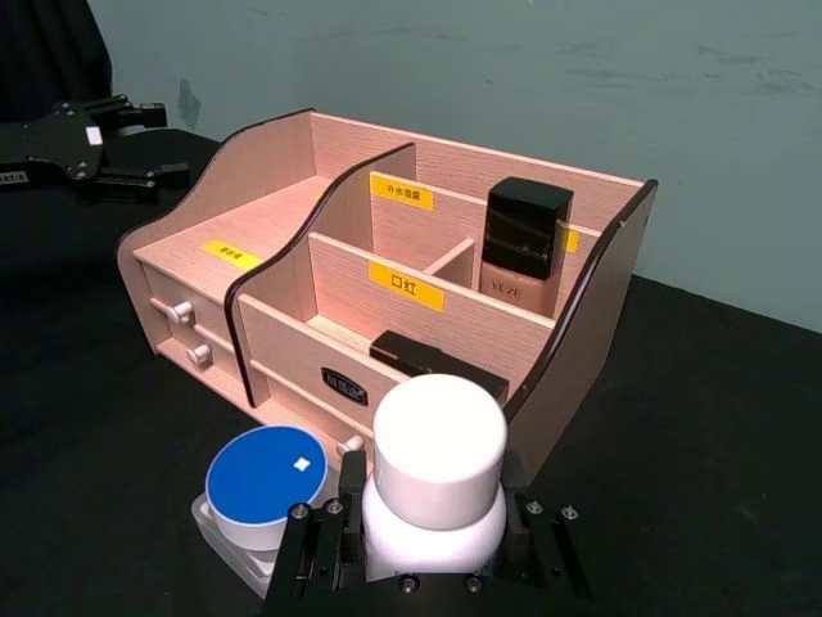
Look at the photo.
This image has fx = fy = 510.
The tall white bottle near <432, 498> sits 11.7 centimetres from the camera.
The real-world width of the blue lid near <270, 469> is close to 5.3 centimetres.
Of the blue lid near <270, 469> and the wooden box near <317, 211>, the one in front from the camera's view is the blue lid.
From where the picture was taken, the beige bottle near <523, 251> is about 25.5 centimetres away.
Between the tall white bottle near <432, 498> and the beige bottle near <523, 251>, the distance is 16.5 centimetres.
